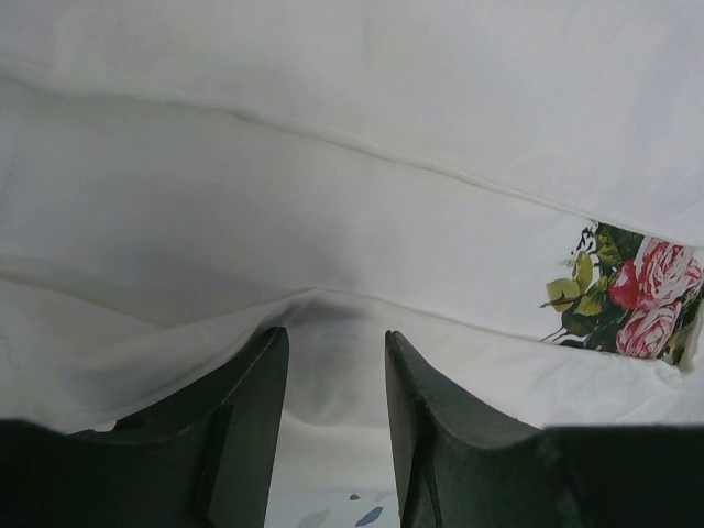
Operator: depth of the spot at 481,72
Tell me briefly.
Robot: 154mm or so.
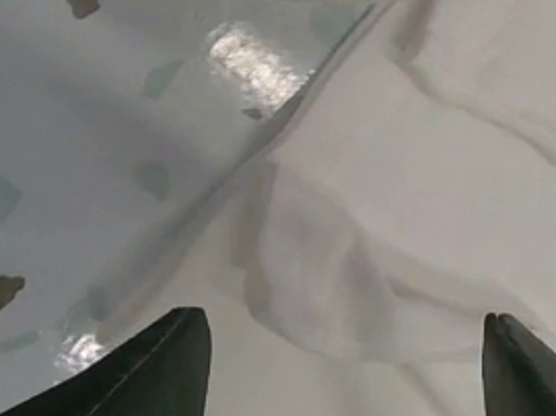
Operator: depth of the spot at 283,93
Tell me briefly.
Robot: 218mm or so.
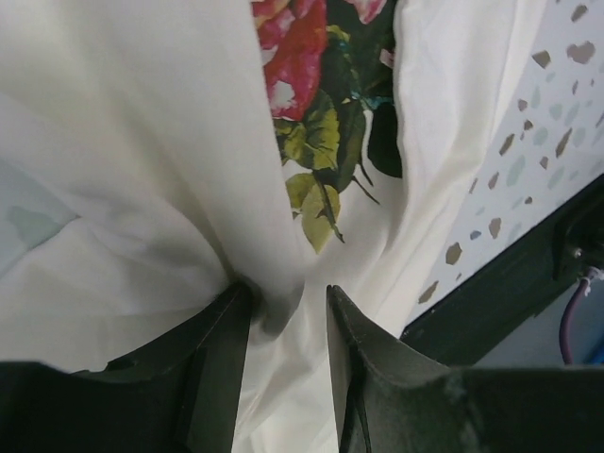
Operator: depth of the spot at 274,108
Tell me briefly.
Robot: 139mm or so.
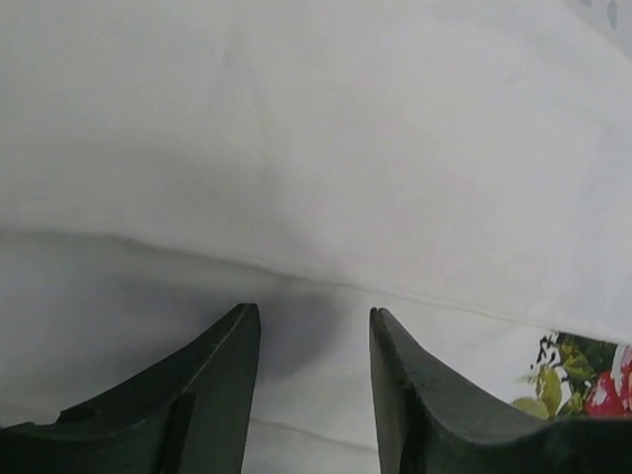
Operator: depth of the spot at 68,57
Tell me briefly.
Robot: 124mm or so.
